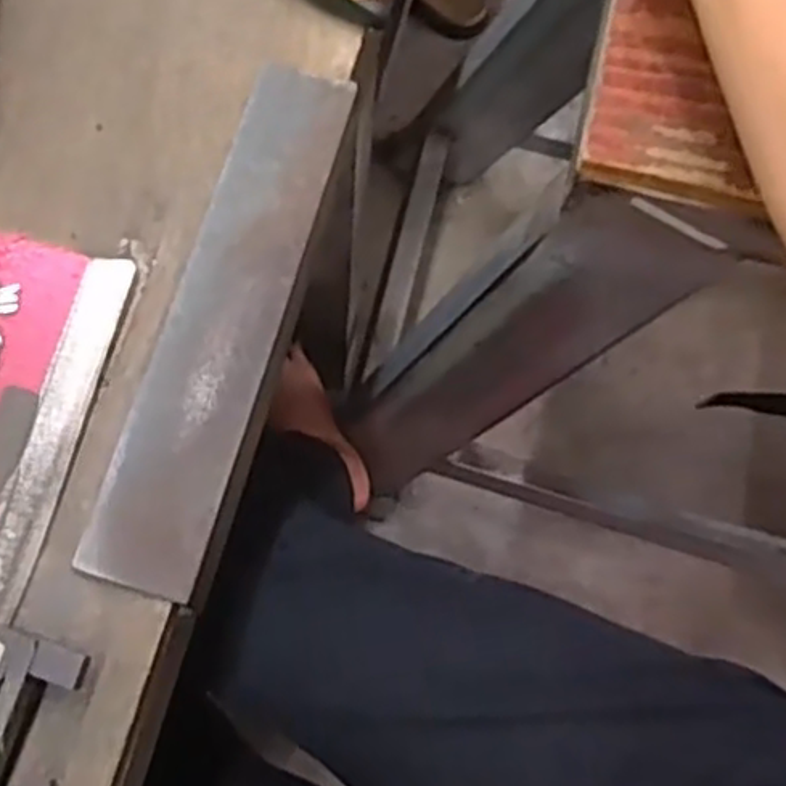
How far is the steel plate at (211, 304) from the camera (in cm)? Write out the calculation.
Opposite edges: (322, 77), (126, 588)
Physical span ≈ 24.2 cm
Span in pixels = √((322 − 126)² + (588 − 77)²) = 547 px
Focal length ≈ 970 px
Distance = focal length × physical span / span in pixels = 970 × 24.2 / 547 = 42.9 cm
